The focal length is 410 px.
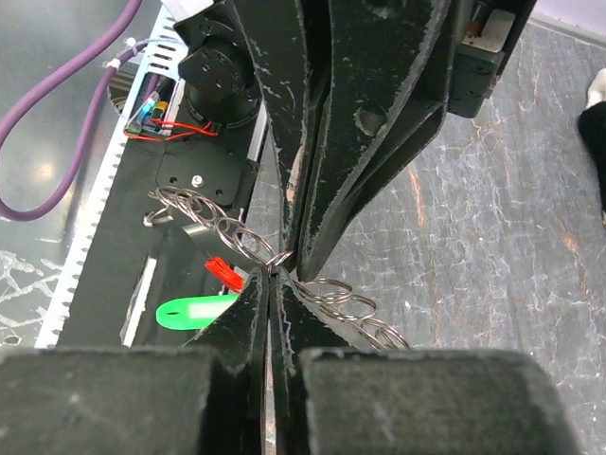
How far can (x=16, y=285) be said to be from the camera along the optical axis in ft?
0.97

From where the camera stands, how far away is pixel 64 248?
1.025 feet

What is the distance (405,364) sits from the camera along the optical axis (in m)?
0.03

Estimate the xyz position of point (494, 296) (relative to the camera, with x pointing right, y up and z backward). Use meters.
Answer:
(0.183, -0.066, -0.404)

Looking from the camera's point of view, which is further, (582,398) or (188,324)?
(582,398)

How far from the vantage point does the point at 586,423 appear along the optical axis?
0.39 meters

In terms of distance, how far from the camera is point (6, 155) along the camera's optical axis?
0.32 metres

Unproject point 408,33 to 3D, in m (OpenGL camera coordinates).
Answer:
(0.019, 0.036, -0.077)

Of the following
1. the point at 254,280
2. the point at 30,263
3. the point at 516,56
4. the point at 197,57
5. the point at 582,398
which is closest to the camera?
the point at 254,280

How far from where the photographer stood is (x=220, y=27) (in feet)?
0.80

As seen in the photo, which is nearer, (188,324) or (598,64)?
(188,324)

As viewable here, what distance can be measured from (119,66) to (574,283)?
0.49 metres

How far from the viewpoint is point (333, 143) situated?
112 millimetres

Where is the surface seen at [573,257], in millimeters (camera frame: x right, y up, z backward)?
(277, -31, -439)

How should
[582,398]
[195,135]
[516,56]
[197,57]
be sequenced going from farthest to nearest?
1. [516,56]
2. [582,398]
3. [195,135]
4. [197,57]

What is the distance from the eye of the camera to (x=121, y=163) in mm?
340

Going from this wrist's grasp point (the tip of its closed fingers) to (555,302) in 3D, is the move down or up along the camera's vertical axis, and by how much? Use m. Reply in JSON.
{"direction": "down", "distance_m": 0.057}

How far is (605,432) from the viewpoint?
0.40m

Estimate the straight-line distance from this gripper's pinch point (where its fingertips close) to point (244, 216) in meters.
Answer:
0.22

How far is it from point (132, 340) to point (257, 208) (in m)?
0.15

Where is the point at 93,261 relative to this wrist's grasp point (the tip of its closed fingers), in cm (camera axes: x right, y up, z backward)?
(-15.5, -1.0, -16.6)

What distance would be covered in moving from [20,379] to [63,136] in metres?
0.36

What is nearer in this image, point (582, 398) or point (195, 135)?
point (195, 135)

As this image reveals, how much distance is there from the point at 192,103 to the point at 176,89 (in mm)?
39

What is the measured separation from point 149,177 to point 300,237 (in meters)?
0.24

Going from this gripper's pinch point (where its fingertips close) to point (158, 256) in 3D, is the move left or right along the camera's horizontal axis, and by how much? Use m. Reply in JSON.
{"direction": "left", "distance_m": 0.107}

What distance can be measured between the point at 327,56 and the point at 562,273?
1.395 feet
